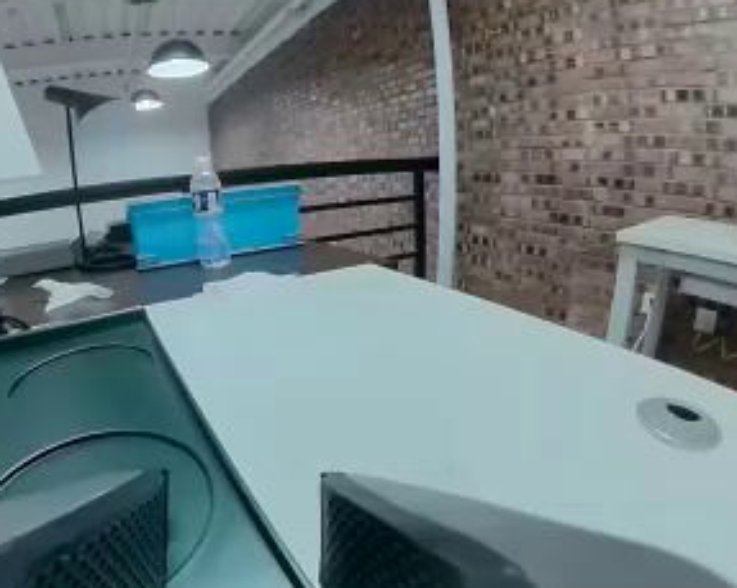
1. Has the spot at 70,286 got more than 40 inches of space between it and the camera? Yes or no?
No
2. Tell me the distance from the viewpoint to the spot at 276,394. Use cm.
31.8 centimeters
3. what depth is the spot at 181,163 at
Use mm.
4678 millimeters
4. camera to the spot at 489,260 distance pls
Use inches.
98.2 inches
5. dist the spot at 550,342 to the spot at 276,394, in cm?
28.7 centimeters
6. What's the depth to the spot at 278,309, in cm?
49.7 centimeters
